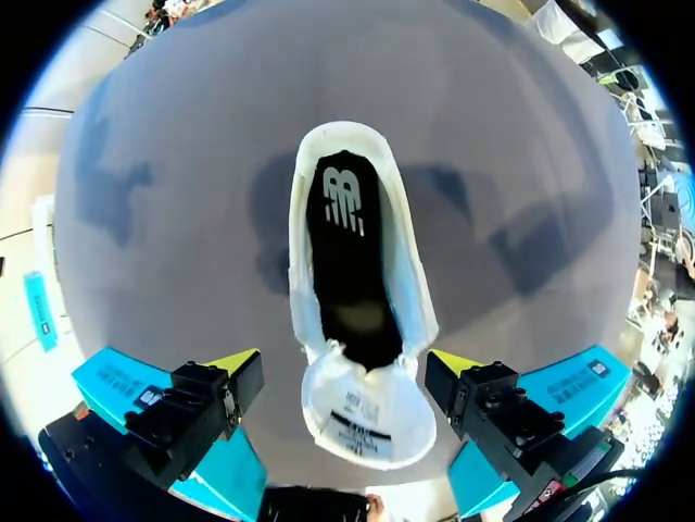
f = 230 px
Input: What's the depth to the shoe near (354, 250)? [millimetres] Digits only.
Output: 183
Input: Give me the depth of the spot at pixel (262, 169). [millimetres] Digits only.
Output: 206
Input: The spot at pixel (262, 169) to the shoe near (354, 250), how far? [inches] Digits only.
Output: 5.0
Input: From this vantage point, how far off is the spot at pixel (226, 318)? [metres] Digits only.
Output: 0.243
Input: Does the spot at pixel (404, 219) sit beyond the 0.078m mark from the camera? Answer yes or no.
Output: Yes.
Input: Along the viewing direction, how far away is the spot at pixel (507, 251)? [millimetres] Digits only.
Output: 219
